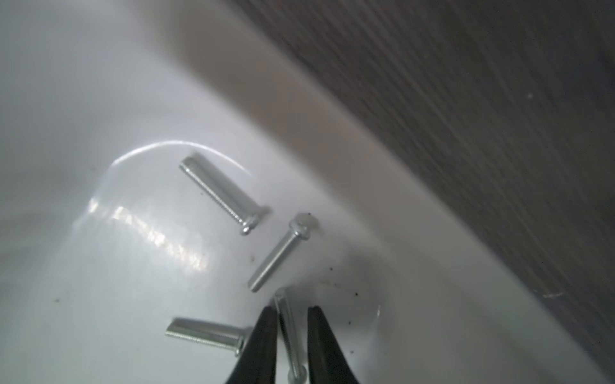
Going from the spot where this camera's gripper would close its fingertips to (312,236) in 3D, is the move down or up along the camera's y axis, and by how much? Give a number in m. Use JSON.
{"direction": "up", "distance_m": 0.034}

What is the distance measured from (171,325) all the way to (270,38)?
10.9 cm

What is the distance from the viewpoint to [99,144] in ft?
0.23

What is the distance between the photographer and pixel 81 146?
0.07 m

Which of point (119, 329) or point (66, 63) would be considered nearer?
point (66, 63)

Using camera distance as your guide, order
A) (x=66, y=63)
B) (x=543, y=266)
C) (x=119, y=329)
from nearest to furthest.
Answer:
(x=66, y=63)
(x=119, y=329)
(x=543, y=266)

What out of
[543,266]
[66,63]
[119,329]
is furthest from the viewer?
[543,266]

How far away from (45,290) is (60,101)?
6.2 cm

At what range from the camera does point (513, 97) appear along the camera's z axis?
0.09 m

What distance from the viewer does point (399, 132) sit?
0.278 feet

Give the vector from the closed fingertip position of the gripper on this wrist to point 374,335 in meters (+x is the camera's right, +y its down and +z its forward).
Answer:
(0.035, 0.010, 0.004)

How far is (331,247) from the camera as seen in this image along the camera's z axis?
9.2 cm

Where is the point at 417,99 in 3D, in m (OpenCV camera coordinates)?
(0.046, -0.034, 0.083)

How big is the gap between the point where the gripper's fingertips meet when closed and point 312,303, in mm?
8

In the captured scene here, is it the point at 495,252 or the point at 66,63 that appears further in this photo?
the point at 495,252

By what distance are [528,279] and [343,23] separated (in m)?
0.14

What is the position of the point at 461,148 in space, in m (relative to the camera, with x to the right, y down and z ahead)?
(0.069, -0.017, 0.090)

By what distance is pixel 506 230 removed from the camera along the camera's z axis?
0.334 feet

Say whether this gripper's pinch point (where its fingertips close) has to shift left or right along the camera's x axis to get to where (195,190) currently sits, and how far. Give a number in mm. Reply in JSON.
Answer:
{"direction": "left", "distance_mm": 38}

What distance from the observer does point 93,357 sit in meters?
0.09

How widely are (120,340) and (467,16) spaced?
0.18 meters

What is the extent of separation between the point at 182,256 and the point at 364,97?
8.9 centimetres

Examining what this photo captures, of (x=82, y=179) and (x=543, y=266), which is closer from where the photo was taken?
(x=82, y=179)

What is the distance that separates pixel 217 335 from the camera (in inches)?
3.67

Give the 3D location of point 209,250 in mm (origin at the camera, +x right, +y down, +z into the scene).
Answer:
(-35, 21, 84)

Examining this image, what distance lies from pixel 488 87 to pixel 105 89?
0.14 meters

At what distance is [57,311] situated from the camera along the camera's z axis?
7.9 centimetres
